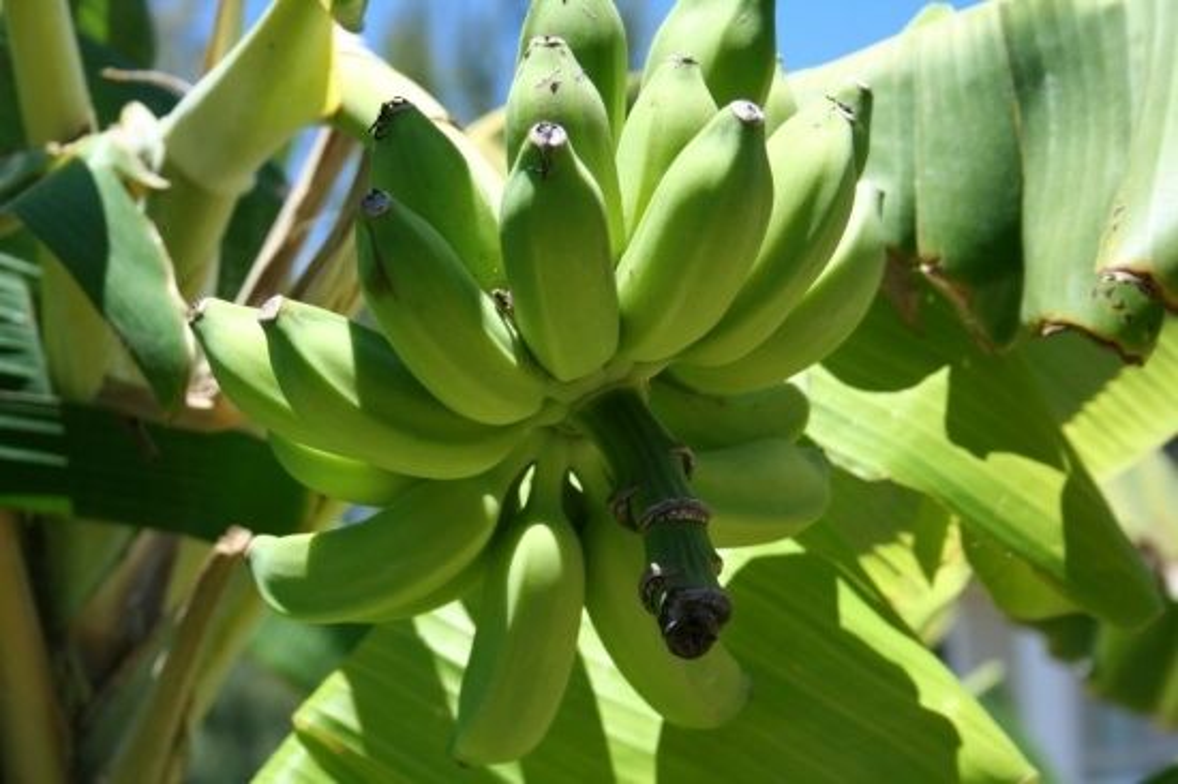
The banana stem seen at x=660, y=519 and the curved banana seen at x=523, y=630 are 122 mm apart.
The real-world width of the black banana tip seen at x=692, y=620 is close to 28 mm.
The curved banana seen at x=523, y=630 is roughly 43 mm across.
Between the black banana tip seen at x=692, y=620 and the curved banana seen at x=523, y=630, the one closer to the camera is the black banana tip.
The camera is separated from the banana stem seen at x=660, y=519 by 1050 mm.
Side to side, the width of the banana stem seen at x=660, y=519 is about 32 mm.
